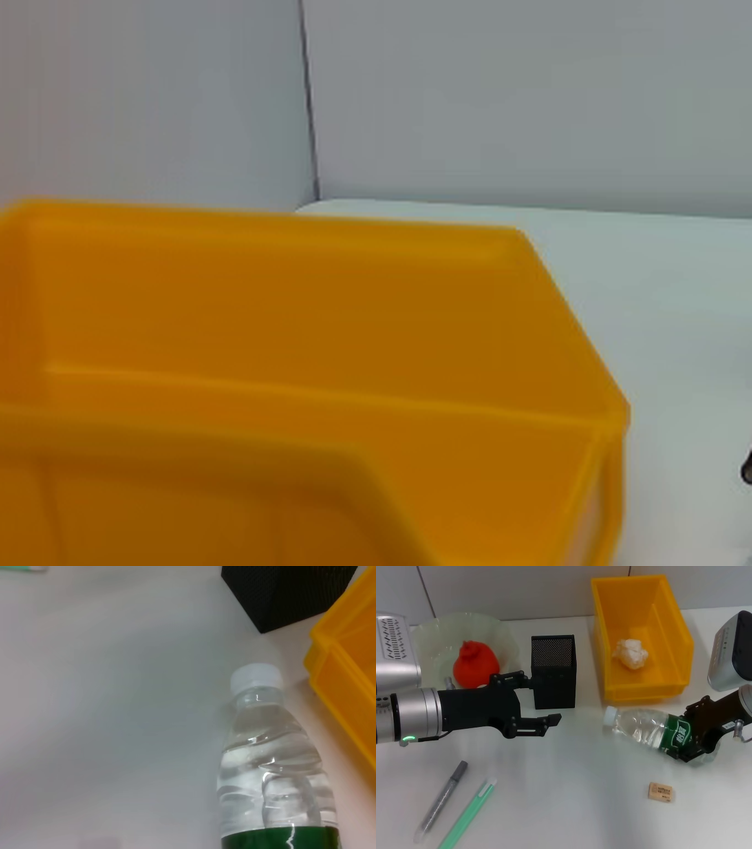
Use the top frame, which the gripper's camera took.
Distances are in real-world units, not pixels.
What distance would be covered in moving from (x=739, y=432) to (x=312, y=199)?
0.38 meters

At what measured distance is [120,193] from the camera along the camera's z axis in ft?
2.06

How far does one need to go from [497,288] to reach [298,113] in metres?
0.41

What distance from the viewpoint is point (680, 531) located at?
47.4 cm

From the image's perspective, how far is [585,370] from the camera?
425 mm

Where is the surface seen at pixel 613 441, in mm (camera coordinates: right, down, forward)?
(74, 49, 418)

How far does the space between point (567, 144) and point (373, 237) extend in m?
0.37

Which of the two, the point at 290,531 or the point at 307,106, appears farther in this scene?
the point at 307,106

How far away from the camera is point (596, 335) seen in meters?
0.62

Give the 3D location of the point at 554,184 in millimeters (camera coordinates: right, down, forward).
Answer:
(106, -59, 794)

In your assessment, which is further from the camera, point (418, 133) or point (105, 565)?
point (418, 133)

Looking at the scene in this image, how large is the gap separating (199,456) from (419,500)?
14.7 cm

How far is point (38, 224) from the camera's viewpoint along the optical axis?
47.7 centimetres

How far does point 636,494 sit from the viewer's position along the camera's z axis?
497 millimetres

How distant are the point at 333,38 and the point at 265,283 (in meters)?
0.38

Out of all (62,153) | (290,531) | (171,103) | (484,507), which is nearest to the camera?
(290,531)

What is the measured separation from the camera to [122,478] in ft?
1.10

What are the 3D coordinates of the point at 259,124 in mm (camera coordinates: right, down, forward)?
(-66, -90, 762)

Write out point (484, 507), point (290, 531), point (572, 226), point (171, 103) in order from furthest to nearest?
point (572, 226) → point (171, 103) → point (484, 507) → point (290, 531)

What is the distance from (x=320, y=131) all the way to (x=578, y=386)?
0.43 meters

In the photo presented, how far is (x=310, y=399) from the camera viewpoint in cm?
46.0

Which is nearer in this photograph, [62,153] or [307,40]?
[62,153]

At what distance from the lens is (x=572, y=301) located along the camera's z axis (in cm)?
66.1
